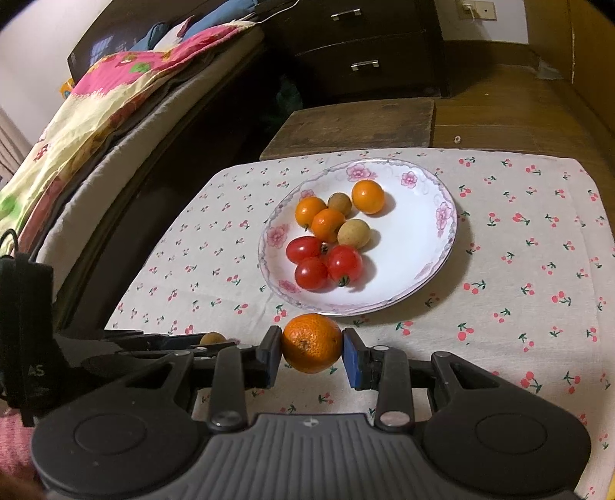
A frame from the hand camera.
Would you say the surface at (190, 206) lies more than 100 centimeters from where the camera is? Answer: No
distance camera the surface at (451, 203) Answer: 22 centimeters
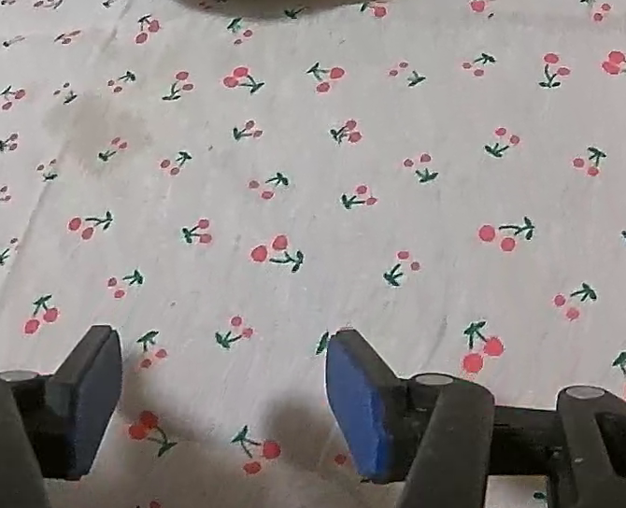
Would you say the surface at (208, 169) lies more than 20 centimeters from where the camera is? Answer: Yes
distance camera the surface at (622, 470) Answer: 8 centimeters
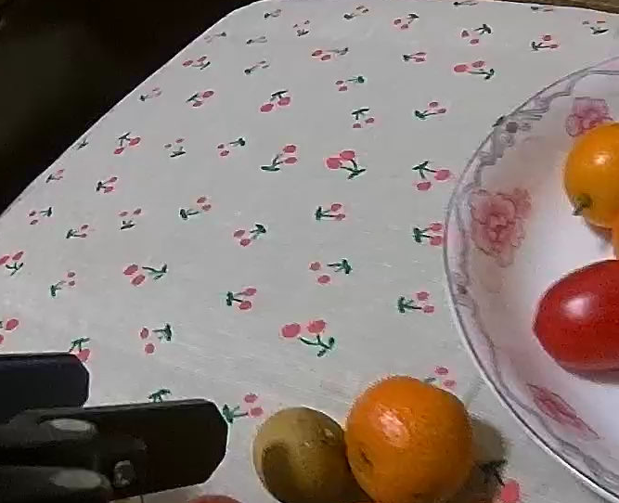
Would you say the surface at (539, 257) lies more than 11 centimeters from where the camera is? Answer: Yes
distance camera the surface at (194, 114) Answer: 34 centimeters
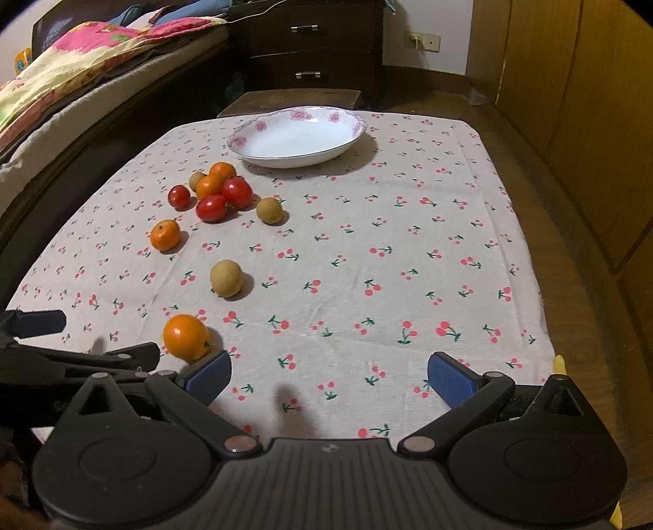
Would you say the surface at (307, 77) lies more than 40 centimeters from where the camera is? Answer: Yes
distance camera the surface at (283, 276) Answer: 25 centimeters
